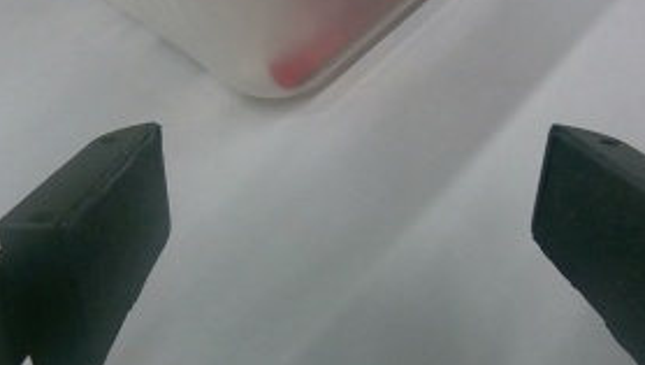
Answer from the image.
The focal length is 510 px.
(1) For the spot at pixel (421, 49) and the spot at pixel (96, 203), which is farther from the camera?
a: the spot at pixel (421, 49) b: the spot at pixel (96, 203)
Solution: a
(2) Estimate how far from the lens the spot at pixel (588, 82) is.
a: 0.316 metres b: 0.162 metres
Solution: b
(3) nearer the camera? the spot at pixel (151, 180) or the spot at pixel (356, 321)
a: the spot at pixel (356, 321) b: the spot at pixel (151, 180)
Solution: b
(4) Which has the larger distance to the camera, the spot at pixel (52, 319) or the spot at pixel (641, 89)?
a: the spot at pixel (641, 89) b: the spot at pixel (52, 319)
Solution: a
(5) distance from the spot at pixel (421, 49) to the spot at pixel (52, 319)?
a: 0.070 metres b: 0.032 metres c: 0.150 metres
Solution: c
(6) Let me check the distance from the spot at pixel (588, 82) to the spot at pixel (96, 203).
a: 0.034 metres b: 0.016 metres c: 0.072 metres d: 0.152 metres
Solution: d
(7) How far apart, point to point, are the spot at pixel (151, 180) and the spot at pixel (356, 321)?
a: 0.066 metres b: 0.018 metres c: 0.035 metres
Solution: a
